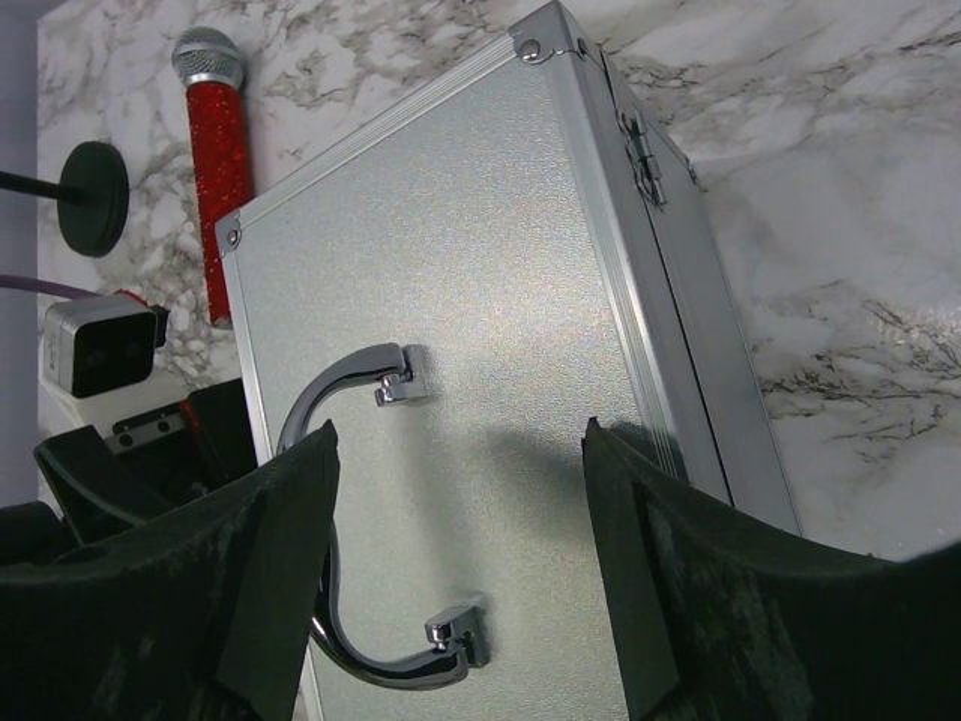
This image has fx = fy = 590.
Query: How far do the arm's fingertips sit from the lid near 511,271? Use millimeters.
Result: 50 mm.
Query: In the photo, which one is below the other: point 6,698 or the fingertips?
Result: Point 6,698.
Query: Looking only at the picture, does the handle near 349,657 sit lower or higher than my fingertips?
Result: Lower.
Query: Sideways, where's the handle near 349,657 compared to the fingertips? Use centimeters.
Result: 3.1 cm to the left.
